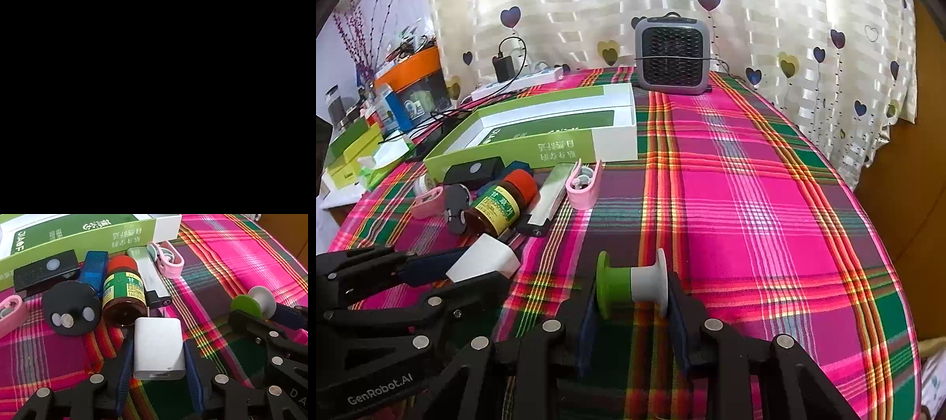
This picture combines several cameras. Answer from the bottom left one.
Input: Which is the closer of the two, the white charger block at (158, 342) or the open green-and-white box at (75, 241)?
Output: In this photo, of the white charger block at (158, 342) and the open green-and-white box at (75, 241), the one closer to the camera is the white charger block.
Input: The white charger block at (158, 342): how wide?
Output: The true width of the white charger block at (158, 342) is 3.1 centimetres.
